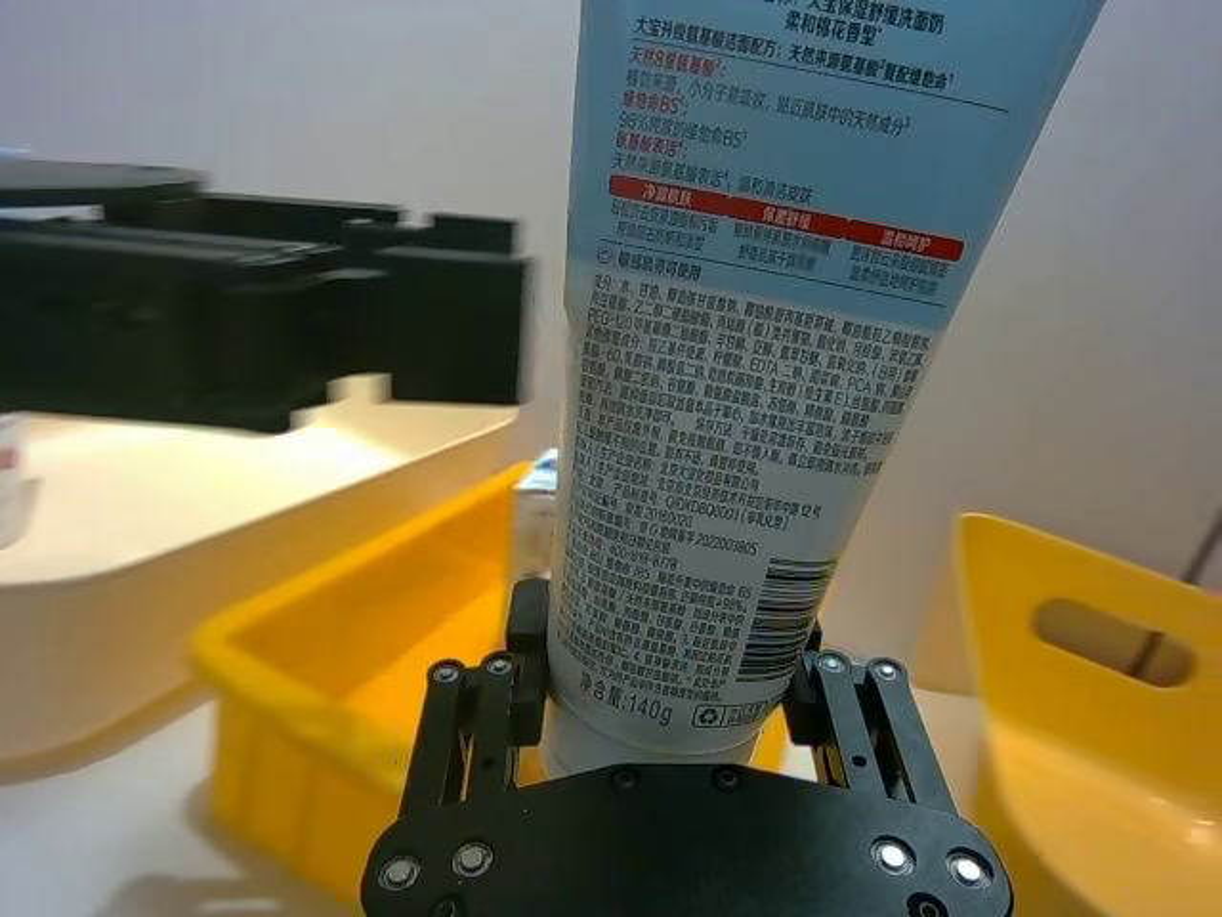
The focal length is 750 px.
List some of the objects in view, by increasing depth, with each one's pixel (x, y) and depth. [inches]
1. yellow plastic bin: [319, 679], 11.4 in
2. white bottle: [12, 426], 13.4 in
3. beige plastic tray: [136, 533], 15.6 in
4. yellow plastic bin: [1098, 677], 16.0 in

